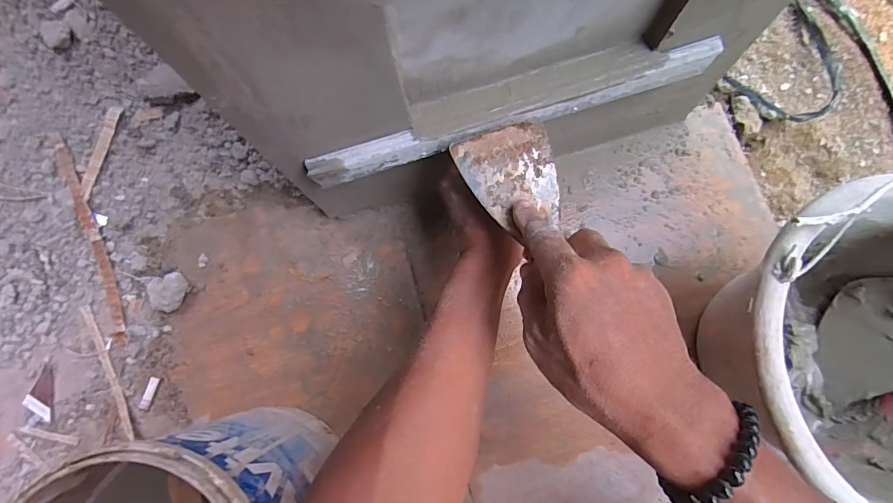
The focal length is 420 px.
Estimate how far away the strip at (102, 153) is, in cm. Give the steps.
Edges: (119, 106), (84, 199)
Real span ≈ 10.5 cm
Span in pixels = √((119 - 84)² + (199 - 106)²) = 99 px
Distance from the camera = focal length · real span / span in pixels = 420 · 10.5 / 99 = 44.5 cm
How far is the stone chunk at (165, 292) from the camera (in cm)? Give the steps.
Edges: (146, 289), (189, 289)
Real span ≈ 4.4 cm
Span in pixels = 189 - 146 = 43 px
Distance from the camera = focal length · real span / span in pixels = 420 · 4.4 / 43 = 43.0 cm
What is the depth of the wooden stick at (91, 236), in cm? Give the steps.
Edges: (54, 132), (123, 336)
Real span ≈ 22.1 cm
Span in pixels = √((123 - 54)² + (336 - 132)²) = 215 px
Distance from the camera = focal length · real span / span in pixels = 420 · 22.1 / 215 = 43.2 cm
